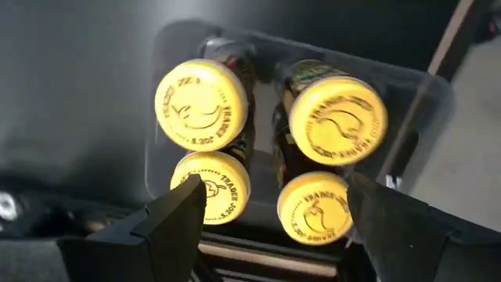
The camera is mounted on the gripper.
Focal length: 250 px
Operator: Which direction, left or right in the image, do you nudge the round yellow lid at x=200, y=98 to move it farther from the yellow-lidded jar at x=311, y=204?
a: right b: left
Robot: b
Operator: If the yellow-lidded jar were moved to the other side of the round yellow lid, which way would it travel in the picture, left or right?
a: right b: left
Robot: b
